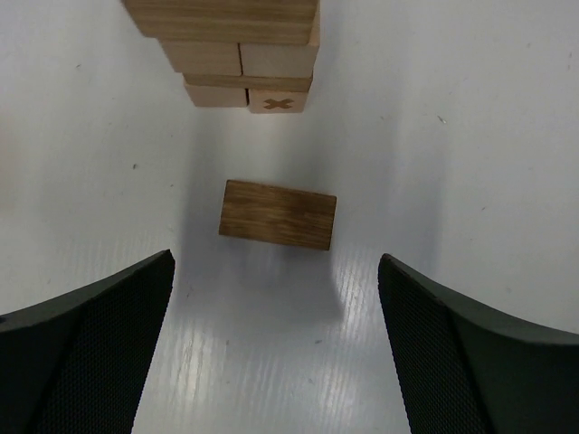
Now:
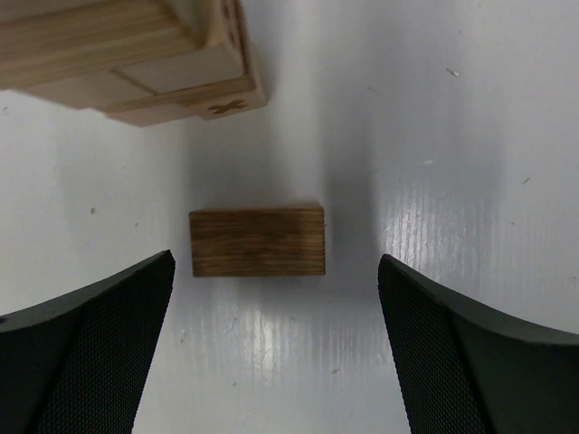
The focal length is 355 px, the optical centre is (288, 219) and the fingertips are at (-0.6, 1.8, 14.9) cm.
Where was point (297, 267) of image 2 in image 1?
[308, 240]
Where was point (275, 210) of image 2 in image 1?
[299, 191]
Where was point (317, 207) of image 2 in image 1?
[332, 195]
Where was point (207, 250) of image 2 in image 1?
[236, 214]
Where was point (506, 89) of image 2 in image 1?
[476, 140]
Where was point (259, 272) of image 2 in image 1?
[275, 239]
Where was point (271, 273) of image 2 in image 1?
[286, 242]
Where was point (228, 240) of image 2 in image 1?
[255, 208]
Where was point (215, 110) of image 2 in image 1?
[267, 104]
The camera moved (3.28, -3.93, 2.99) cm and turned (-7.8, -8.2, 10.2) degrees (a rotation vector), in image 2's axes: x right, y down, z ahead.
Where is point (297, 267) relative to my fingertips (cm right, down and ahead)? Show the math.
In image 1: (308, 240)
Lens distortion: small
Corrected for the turn = (308, 240) rotated by (7.8, 8.2, -10.2) degrees = (359, 183)
Disparity in y = 183 − 267 = -84 px
Pixels from centre = 183 − 219 = -36 px
Depth = (focal length × move down − pixels from centre × move ahead) ÷ disparity = (355 × (-3.93) − (-36) × 2.99) ÷ (-84) = (-1395.15 − (-107.64)) ÷ (-84) = -1287.51 ÷ (-84) = 15.3 cm
Right of the camera = (x − centre x) × depth ÷ focal length = (297 − 288) × 15.3 ÷ 355 = 0.4 cm
Down from the camera = (y − centre y) × depth ÷ focal length = (267 − 219) × 15.3 ÷ 355 = 2.1 cm
Offset = (right, down, depth) − fingertips = (0.4, 2.1, 15.3) − (-0.6, 1.8, 14.9) = (1.0, 0.3, 0.4) cm
Is that point where the fingertips would close? yes
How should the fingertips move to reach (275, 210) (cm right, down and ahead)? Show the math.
In image 1: (299, 191)
Lens distortion: small
Corrected for the turn = (299, 191) rotated by (7.8, 8.2, -10.2) degrees = (341, 135)
Disparity in y = 135 − 210 = -75 px
Pixels from centre = 135 − 219 = -84 px
Depth = (focal length × move down − pixels from centre × move ahead) ÷ disparity = (355 × (-3.93) − (-84) × 2.99) ÷ (-75) = (-1395.15 − (-251.16)) ÷ (-75) = -1143.99 ÷ (-75) = 15.3 cm
Right of the camera = (x − centre x) × depth ÷ focal length = (275 − 288) × 15.3 ÷ 355 = -0.6 cm
Down from the camera = (y − centre y) × depth ÷ focal length = (210 − 219) × 15.3 ÷ 355 = -0.4 cm
Offset = (right, down, depth) − fingertips = (-0.6, -0.4, 15.3) − (-0.6, 1.8, 14.9) = (0.0, -2.2, 0.4) cm
Is that point where the fingertips would close? no
